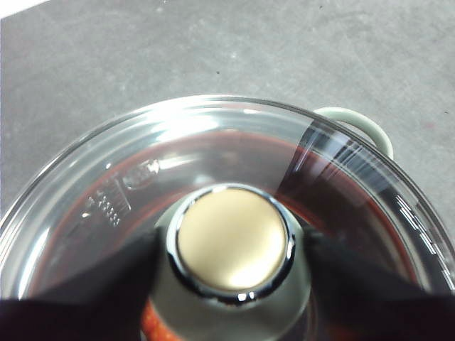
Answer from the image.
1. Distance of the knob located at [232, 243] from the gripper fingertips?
around 0.7 in
